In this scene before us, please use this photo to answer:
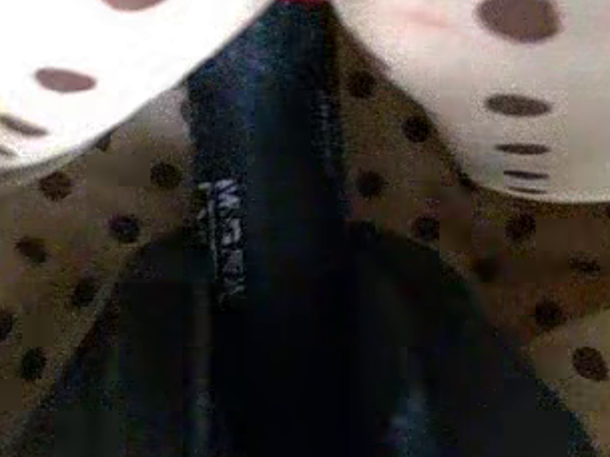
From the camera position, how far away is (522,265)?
111 mm

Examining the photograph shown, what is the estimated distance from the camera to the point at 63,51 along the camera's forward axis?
0.07 m

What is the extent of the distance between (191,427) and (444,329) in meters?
0.03

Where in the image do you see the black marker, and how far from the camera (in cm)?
(255, 187), 8.5 cm

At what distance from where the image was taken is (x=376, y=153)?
11.1 centimetres

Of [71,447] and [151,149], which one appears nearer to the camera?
[71,447]

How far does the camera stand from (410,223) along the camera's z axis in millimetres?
112

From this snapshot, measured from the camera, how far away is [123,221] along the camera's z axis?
10.5cm

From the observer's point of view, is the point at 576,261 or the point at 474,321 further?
the point at 576,261

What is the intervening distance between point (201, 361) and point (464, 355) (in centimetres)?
2.4

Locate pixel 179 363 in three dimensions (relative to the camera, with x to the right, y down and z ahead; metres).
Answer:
(-0.011, 0.012, 0.070)

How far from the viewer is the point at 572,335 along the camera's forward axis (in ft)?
0.33

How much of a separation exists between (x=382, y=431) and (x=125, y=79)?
39 mm

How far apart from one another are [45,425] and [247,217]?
0.03 m

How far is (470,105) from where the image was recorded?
0.08 meters

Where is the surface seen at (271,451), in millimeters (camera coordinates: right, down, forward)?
(-4, 24, 87)

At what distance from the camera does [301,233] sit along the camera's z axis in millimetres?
87
